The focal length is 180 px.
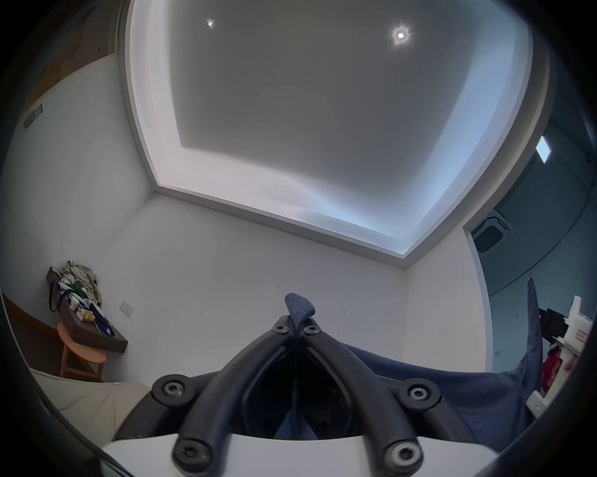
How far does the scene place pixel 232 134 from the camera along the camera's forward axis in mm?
1337

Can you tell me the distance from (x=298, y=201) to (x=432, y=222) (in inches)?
52.05

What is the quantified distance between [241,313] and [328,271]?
33.24 inches

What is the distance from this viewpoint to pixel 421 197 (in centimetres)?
132.5

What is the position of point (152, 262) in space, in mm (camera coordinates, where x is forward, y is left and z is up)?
(1323, 1411, -222)

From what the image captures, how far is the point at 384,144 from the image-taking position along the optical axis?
1087mm

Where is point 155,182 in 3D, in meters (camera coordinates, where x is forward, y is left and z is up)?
(1.700, 1.821, 0.725)

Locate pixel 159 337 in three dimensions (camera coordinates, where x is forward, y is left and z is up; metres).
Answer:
(0.982, 1.117, -0.781)

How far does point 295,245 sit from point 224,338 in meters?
1.037

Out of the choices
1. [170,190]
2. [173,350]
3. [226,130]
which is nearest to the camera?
[173,350]

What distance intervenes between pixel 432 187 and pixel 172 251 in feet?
8.077

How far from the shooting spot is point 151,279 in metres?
1.237

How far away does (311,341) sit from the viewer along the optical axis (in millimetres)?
77

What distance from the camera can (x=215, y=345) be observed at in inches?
42.09

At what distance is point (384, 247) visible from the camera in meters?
1.702

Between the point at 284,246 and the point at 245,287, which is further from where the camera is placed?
the point at 284,246

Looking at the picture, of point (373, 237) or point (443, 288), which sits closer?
point (443, 288)

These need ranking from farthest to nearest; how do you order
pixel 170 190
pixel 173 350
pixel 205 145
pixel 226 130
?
pixel 170 190 > pixel 205 145 > pixel 226 130 > pixel 173 350

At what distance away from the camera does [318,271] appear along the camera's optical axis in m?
1.568

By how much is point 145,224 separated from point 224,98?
1.585 m

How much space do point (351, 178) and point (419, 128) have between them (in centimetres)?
70.8

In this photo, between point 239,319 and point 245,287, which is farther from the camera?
point 245,287

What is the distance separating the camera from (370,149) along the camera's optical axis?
115.7cm
